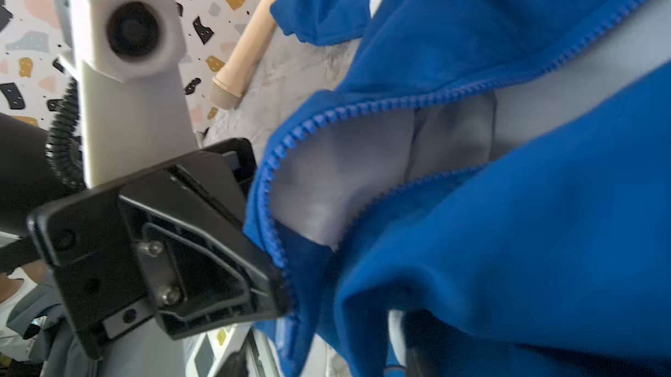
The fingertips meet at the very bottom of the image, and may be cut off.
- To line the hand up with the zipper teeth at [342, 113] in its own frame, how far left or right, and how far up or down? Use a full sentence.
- The sideways and vertical offset from the gripper's axis to the zipper teeth at [342, 113] is 0.3 inches to the right and 1.9 inches up.
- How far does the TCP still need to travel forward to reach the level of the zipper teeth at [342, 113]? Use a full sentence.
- Counting only the direction the gripper points, the zipper teeth at [342, 113] is ahead of the jaw tips by 1.9 inches.
